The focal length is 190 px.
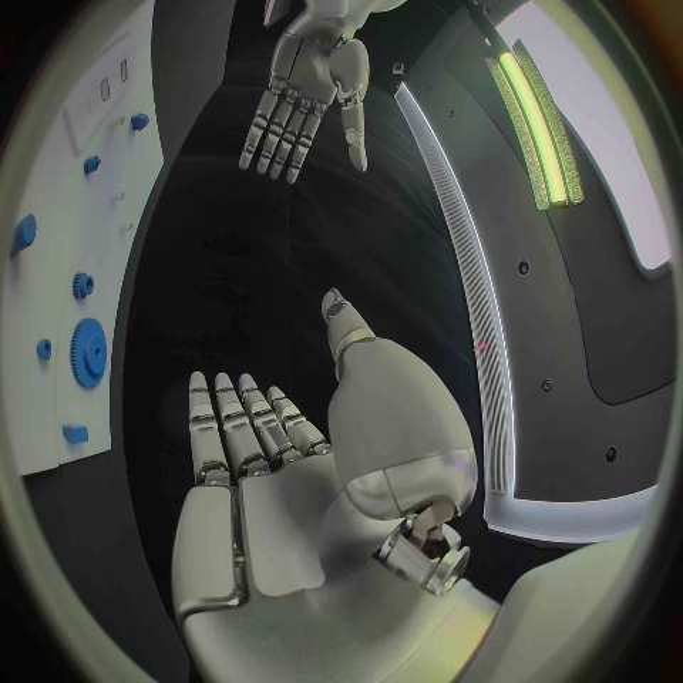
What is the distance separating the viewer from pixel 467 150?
40.62 inches

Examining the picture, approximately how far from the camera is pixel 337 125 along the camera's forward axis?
938mm

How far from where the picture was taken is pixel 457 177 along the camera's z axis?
1134 millimetres

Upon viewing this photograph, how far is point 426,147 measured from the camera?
1.370 meters

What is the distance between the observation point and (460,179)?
43.89 inches
